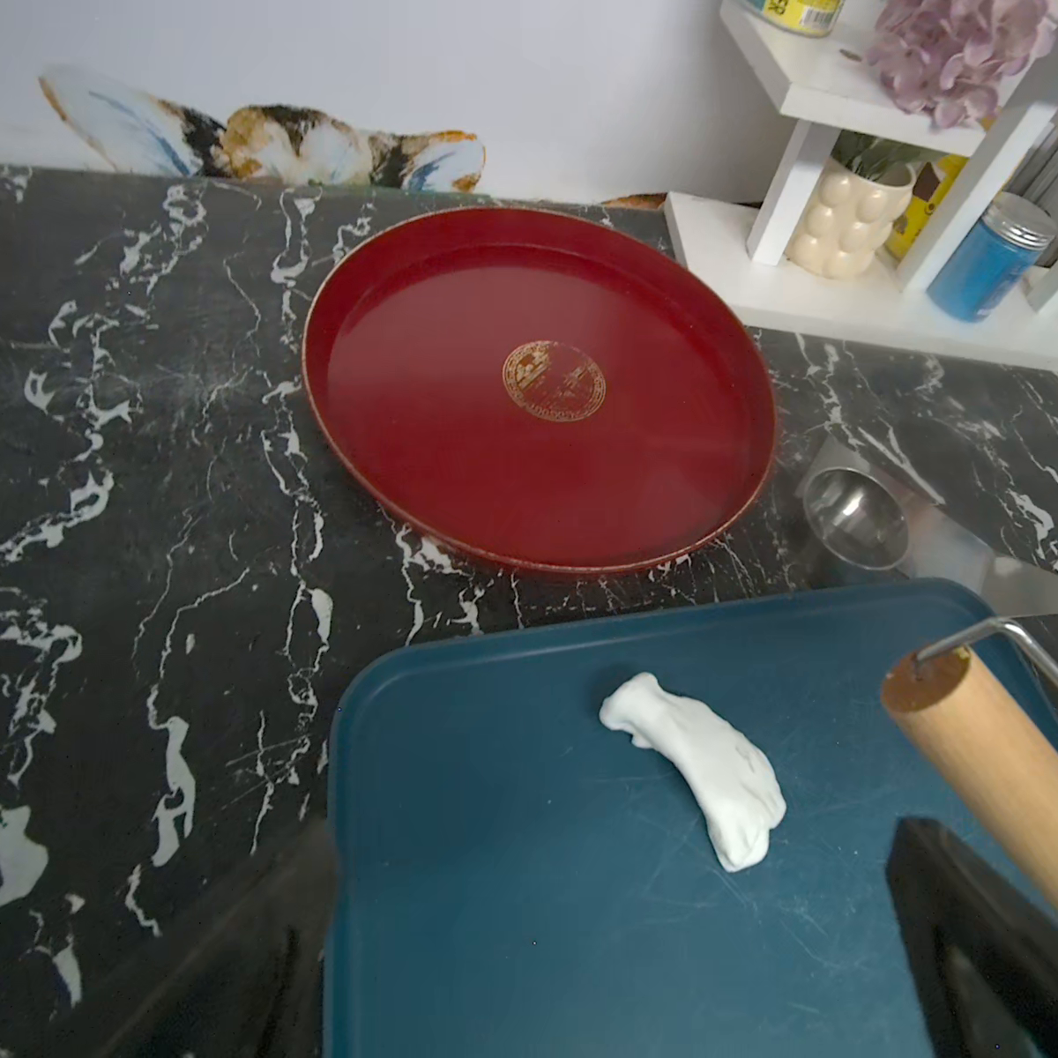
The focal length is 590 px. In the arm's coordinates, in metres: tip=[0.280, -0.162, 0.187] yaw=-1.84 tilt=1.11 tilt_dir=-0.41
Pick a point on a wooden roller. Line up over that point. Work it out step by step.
Wooden roller: pixel (949, 703)
Spot straight below the gripper: (499, 920)
Error right in the picture ≈ 0.089 m
Error up in the picture ≈ 0.035 m
Picture right, in the arm's axes = (cos(yaw), sin(yaw)) = (cos(-1.84), sin(-1.84)) = (-0.266, -0.964)
Picture up, in the arm's axes = (-sin(yaw), cos(yaw)) = (0.964, -0.266)
Move = error right × picture right + error up × picture up = 0.089 × (-0.266, -0.964) + 0.035 × (0.964, -0.266) = (0.010, -0.095) m
Goal = tip + move = (0.280, -0.162) + (0.010, -0.095) = (0.290, -0.257) m
Distance to move = √(0.010² + (-0.095)²) = 0.096 m
Lined up before the move (within 0.02 m)? 0.096 ≥ 0.02, so no
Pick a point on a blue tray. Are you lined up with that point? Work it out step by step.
Blue tray: pixel (543, 916)
Spot straight below the gripper: (499, 920)
Error right in the picture ≈ 0.018 m
Error up in the picture ≈ 0.002 m
Picture right, in the arm's axes = (cos(yaw), sin(yaw)) = (cos(-1.84), sin(-1.84)) = (-0.266, -0.964)
Picture up, in the arm's axes = (-sin(yaw), cos(yaw)) = (0.964, -0.266)
Move = error right × picture right + error up × picture up = 0.018 × (-0.266, -0.964) + 0.002 × (0.964, -0.266) = (-0.003, -0.018) m
Goal = tip + move = (0.280, -0.162) + (-0.003, -0.018) = (0.277, -0.180) m
Distance to move = √((-0.003)² + (-0.018)²) = 0.018 m
Lined up (within 0.02 m)? 0.018 < 0.02, so yes
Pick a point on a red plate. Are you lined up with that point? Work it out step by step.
Red plate: pixel (538, 383)
Spot straight below the gripper: (499, 920)
Error right in the picture ≈ -0.005 m (as if seen from straight overhead; perspective puts the point's pixel right of the landing spot)
Error up in the picture ≈ 0.285 m
Picture right, in the arm's axes = (cos(yaw), sin(yaw)) = (cos(-1.84), sin(-1.84)) = (-0.266, -0.964)
Picture up, in the arm's axes = (-sin(yaw), cos(yaw)) = (0.964, -0.266)
Move = error right × picture right + error up × picture up = -0.005 × (-0.266, -0.964) + 0.285 × (0.964, -0.266) = (0.276, -0.071) m
Goal = tip + move = (0.280, -0.162) + (0.276, -0.071) = (0.556, -0.233) m
Distance to move = √(0.276² + (-0.071)²) = 0.285 m
Lined up (within 0.02 m)? 0.285 ≥ 0.02, so no
